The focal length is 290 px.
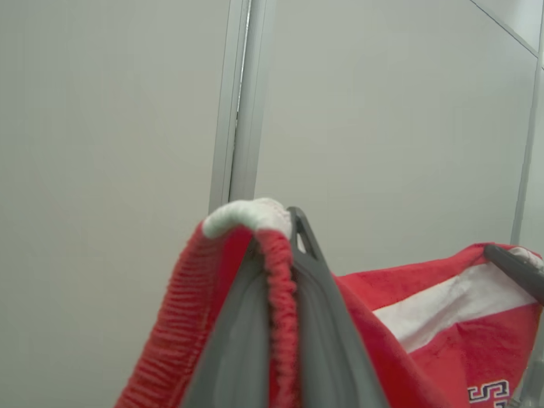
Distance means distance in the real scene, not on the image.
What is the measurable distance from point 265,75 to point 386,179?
0.33 m

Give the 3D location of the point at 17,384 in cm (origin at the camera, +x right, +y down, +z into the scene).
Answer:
(-29.6, 21.0, 33.4)

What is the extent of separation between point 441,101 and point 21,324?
900 millimetres

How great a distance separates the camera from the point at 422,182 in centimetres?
66.0

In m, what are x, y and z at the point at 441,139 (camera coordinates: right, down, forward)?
(0.440, -0.169, 0.709)

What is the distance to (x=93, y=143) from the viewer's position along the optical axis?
0.34 m

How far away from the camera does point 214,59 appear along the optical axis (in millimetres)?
393

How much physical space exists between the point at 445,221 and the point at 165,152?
0.70 m

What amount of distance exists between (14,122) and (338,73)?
0.48 metres

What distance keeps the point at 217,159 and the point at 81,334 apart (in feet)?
0.89

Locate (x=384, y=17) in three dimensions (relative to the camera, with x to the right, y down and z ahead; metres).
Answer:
(0.240, -0.399, 0.577)

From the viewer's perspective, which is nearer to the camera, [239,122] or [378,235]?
[239,122]

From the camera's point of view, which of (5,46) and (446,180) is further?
(446,180)

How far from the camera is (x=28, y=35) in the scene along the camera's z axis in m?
0.32

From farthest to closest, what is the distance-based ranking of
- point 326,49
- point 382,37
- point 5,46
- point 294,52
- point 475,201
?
point 475,201
point 382,37
point 326,49
point 294,52
point 5,46

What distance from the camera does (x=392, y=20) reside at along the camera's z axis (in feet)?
1.93

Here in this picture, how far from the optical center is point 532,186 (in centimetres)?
99.1

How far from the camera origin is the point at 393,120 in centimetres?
61.5

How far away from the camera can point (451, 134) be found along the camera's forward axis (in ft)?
2.38

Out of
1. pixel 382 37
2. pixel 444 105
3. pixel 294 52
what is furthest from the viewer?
pixel 444 105

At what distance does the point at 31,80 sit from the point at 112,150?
0.11 metres

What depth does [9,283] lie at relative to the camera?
322 millimetres

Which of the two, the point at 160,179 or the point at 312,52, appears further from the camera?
the point at 312,52
